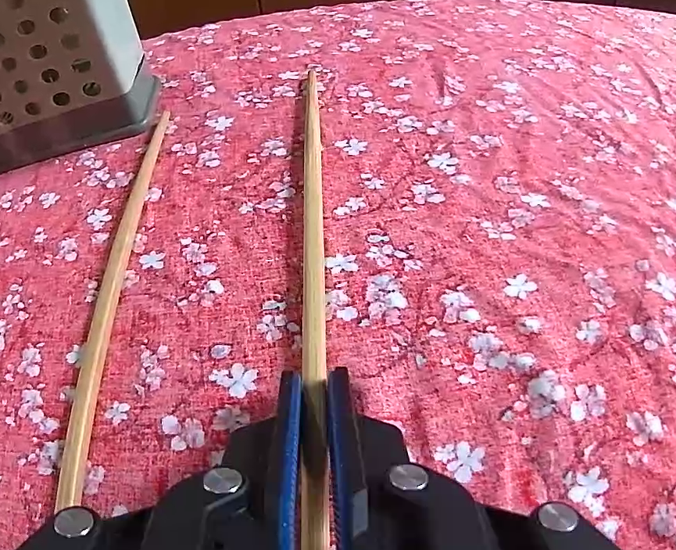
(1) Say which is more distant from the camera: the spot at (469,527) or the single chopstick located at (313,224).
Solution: the single chopstick located at (313,224)
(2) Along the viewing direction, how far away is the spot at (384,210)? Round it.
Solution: about 0.17 metres
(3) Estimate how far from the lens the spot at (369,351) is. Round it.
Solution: about 0.14 metres
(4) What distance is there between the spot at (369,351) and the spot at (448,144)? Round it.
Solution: about 0.10 metres
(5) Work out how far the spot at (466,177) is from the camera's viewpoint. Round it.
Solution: about 0.18 metres
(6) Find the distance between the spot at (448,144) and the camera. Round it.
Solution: about 0.19 metres
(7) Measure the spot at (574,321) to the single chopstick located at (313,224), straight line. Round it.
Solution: about 0.09 metres
